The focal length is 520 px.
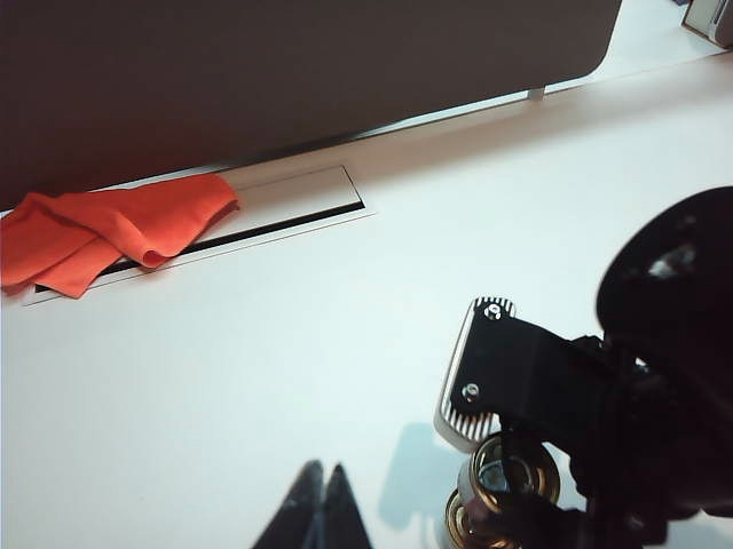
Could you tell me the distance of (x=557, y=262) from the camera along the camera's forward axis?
562 millimetres

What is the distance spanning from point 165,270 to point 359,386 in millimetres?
266

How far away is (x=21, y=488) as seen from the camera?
42.1 cm

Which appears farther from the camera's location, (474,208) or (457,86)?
(457,86)

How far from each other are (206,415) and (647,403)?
1.170ft

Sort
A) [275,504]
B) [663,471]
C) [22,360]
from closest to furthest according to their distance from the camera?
1. [663,471]
2. [275,504]
3. [22,360]

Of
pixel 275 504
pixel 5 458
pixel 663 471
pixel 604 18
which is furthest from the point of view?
pixel 604 18

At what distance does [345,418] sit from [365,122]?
41.0cm

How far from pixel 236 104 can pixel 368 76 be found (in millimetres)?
163

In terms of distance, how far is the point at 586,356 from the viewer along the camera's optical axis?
9.93 inches

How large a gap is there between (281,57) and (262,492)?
452 millimetres

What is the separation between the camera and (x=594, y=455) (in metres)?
0.24

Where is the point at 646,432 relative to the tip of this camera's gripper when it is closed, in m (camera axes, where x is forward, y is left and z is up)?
(0.132, -0.126, -0.030)

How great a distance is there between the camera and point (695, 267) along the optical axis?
0.17 m

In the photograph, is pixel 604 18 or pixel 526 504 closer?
pixel 526 504

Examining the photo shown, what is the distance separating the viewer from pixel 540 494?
11.17 inches

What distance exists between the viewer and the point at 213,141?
25.20 inches

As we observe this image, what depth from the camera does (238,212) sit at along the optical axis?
639 mm

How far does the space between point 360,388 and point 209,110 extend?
1.218 feet

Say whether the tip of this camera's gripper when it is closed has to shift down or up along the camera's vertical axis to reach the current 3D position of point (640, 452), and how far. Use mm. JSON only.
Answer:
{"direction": "down", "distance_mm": 39}

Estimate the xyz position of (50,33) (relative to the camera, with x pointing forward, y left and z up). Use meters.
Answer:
(0.491, 0.307, 0.229)

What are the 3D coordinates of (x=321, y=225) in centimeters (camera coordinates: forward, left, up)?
(61.6, 6.5, 6.0)

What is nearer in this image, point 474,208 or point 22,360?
point 22,360

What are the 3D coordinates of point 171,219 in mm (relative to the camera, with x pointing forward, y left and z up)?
(609, 239, 67)

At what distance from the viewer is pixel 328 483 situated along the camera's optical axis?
16.30 inches

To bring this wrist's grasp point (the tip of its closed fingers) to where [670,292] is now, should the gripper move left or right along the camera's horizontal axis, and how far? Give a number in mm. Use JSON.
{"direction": "right", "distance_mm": 111}

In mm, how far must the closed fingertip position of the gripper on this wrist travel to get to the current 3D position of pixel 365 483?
341
